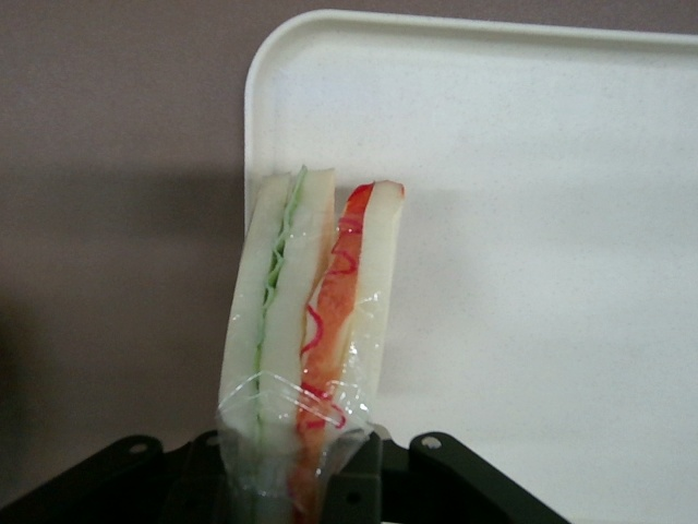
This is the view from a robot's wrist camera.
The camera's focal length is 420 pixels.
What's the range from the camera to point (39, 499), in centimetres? 9.1 centimetres
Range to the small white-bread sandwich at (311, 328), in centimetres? 12.3 centimetres
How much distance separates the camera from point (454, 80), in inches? 7.1 inches
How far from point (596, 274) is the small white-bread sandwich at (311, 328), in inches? 6.0 inches
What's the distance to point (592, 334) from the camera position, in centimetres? 21.2 centimetres
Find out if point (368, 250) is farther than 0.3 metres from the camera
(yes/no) No
